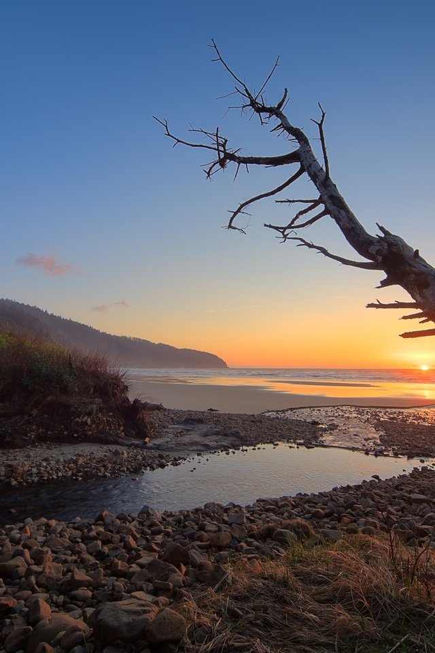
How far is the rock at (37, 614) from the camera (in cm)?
384.0
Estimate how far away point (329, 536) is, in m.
6.113
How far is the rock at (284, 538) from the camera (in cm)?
601.2
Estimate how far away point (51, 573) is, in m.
4.812
